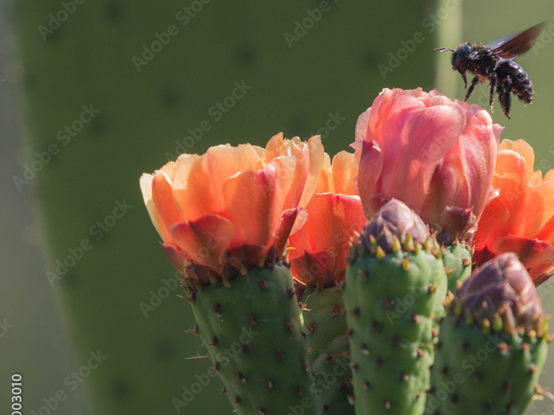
Along whichever side is longest, how long is the orange cactus flower seen at (231, 204), in metres?
0.043 m.
